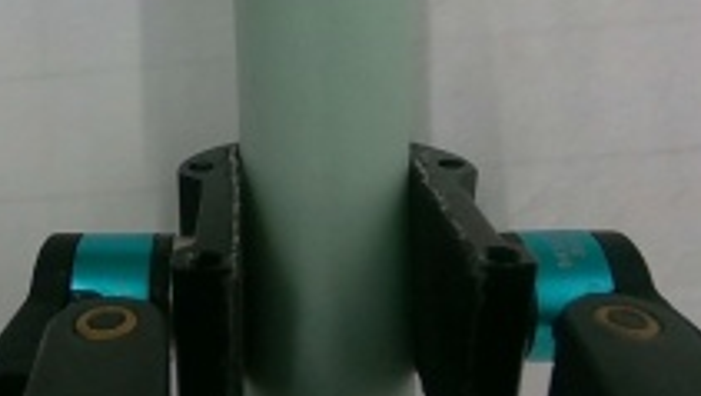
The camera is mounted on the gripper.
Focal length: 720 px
the handle at pixel (323, 81) compared to pixel (662, 8), nearer	The handle at pixel (323, 81)
pixel (636, 58) compared to pixel (400, 134), nearer	Pixel (400, 134)
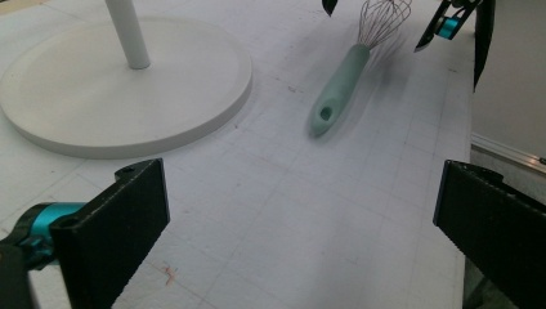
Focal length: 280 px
pixel (53, 104) compared to pixel (487, 247), nearer	Pixel (487, 247)
pixel (254, 32) compared to the whisk at pixel (338, 90), nearer	The whisk at pixel (338, 90)
